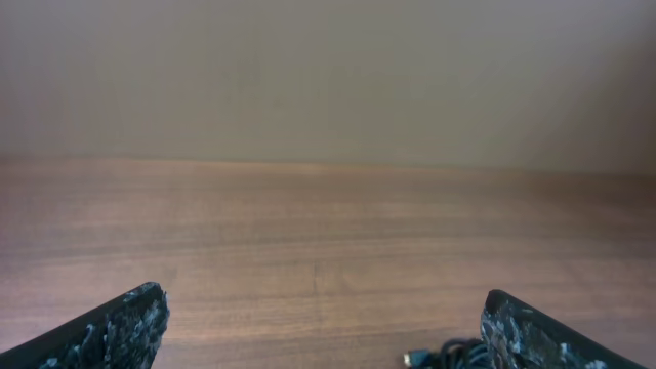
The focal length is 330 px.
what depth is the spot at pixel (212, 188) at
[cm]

54.2 centimetres

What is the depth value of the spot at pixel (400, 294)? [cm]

39.4 centimetres

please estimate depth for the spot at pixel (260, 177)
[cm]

58.9 centimetres

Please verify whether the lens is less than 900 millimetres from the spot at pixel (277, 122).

yep

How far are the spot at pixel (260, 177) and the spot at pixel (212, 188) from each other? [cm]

8.6 centimetres

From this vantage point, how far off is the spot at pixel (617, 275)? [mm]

474 millimetres

